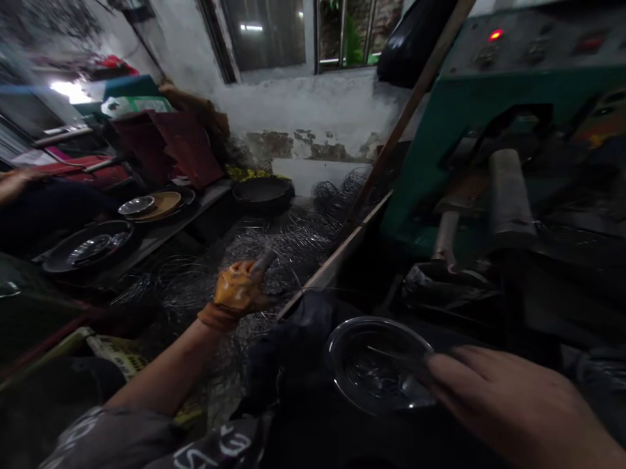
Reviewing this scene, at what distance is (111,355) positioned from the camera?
63.6cm

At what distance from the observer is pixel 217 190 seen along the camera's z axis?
1.273 m

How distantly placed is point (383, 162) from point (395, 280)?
2.258 ft

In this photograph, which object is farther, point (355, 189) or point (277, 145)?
point (277, 145)

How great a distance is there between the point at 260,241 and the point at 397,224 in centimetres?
77.7

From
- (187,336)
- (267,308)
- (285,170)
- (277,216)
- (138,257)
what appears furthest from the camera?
(285,170)

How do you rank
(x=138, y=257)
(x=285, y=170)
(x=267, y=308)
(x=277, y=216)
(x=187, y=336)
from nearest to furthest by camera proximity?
(x=187, y=336) < (x=267, y=308) < (x=138, y=257) < (x=277, y=216) < (x=285, y=170)

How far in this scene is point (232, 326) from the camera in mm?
321

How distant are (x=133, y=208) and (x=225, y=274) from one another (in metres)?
1.104

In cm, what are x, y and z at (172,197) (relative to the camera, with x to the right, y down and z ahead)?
(-84.5, -29.5, 113.3)

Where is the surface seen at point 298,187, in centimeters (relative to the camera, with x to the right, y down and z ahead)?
(-12.5, -51.3, 167.8)

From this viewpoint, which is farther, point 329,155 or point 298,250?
point 329,155

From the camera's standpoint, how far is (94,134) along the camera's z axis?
111.0 cm

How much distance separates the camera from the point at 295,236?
108.7 centimetres

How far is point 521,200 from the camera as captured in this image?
0.313m

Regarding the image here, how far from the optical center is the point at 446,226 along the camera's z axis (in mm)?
580

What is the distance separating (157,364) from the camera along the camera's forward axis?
0.266 meters

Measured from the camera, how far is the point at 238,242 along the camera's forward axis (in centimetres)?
129.8

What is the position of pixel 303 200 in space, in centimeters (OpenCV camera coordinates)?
(-8.4, -36.3, 164.5)

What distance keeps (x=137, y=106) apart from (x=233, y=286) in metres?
1.310

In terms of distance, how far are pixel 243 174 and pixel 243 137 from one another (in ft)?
1.091

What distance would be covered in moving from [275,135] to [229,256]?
1.137 meters
